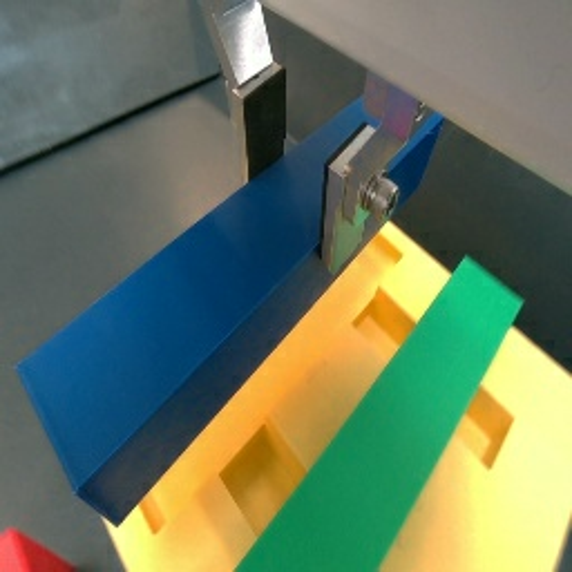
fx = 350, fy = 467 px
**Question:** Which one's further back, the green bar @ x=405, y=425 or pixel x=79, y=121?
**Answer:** pixel x=79, y=121

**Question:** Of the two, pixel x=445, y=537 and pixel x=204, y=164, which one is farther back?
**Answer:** pixel x=204, y=164

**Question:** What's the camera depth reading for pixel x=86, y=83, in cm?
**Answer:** 37.5

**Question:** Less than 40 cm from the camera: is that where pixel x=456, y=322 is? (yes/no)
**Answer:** yes

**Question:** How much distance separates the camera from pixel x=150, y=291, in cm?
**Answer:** 11.6

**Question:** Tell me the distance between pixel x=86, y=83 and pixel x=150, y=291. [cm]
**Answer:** 35.1

